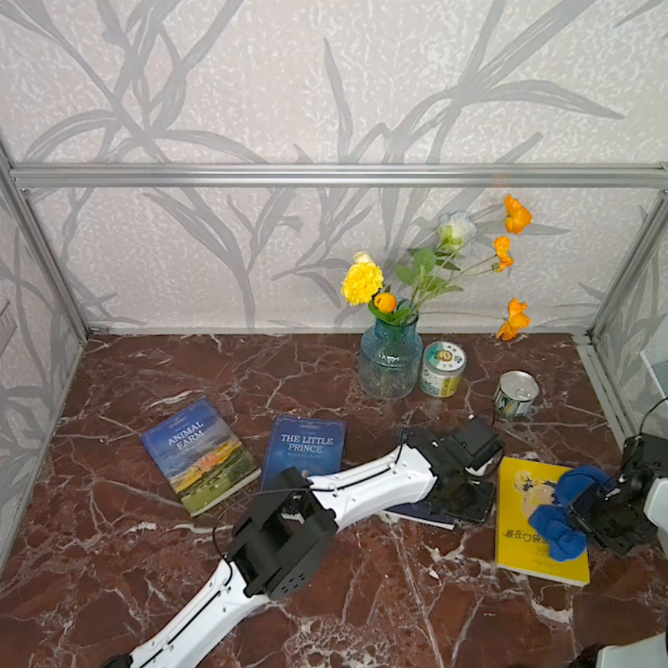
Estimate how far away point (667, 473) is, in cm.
67.0
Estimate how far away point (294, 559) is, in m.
0.58
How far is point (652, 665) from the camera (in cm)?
54.3
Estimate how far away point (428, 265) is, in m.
0.96
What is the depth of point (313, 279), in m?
1.17
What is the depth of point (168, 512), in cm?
97.4
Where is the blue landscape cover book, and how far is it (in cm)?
(196, 449), 102.1 cm
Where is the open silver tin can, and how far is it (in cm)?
(518, 391), 105.8 cm
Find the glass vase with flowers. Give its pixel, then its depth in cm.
(391, 353), 104.6 cm
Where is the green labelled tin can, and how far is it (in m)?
(443, 361), 1.067 m
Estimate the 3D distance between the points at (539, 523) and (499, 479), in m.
0.10
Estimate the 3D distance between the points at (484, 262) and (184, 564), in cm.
70.7
